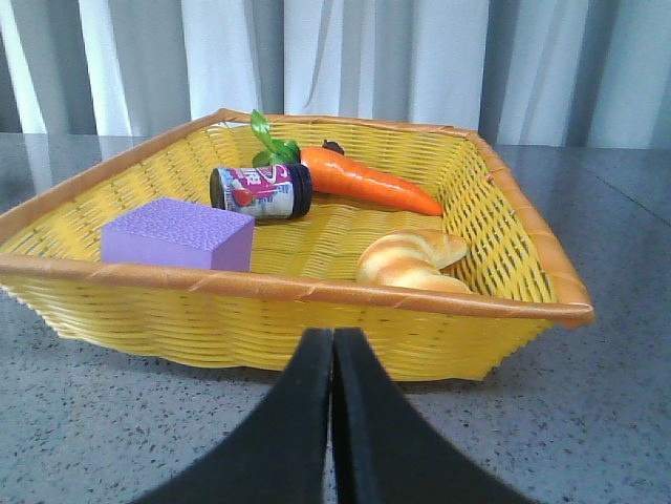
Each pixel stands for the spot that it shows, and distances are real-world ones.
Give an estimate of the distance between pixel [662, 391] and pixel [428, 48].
52.6 cm
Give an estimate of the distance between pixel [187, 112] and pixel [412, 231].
52.5 cm
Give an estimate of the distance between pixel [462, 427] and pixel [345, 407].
20.0 cm
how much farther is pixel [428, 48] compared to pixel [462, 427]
42.9 cm
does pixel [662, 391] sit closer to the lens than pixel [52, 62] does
yep
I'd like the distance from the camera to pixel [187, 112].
76.4 cm
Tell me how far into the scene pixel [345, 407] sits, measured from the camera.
7.9 cm
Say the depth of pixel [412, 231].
35.1 cm
